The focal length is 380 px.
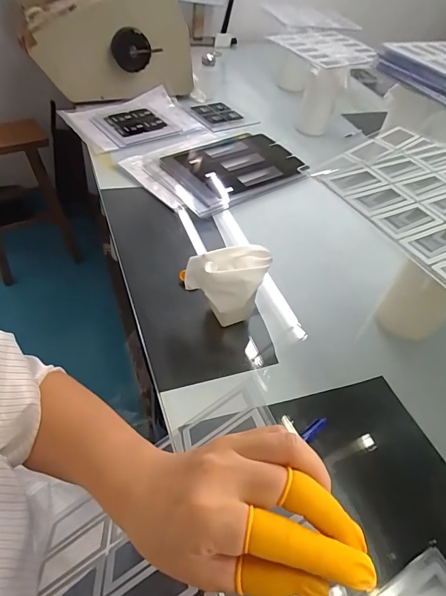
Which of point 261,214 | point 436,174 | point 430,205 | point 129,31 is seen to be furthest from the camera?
point 129,31

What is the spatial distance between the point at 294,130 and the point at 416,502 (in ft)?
3.472

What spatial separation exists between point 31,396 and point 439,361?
758 mm

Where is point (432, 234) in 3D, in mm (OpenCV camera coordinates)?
(232, -70, 419)

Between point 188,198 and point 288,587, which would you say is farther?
point 188,198

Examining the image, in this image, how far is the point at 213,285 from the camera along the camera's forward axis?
1.746ft

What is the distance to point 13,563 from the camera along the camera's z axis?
0.884ft

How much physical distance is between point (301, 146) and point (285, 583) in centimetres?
120.0

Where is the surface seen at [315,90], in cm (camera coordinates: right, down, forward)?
(26.7, -59.9, 109.4)

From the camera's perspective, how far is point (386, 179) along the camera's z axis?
1.595ft

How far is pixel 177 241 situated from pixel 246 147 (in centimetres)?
31.4

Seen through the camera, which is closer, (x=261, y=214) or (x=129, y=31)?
(x=261, y=214)

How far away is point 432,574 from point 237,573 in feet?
1.037

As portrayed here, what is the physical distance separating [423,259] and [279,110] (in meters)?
1.073

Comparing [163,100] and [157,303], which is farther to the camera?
[163,100]

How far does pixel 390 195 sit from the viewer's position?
0.465 m

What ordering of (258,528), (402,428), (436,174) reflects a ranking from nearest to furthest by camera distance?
(258,528), (436,174), (402,428)

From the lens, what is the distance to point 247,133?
42.46 inches

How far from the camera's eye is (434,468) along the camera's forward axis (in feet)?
2.224

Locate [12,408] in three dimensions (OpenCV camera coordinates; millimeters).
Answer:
(-168, 88, 302)

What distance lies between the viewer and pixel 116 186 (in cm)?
84.2

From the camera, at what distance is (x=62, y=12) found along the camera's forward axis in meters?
1.078

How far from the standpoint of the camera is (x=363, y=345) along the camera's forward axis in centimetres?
82.4
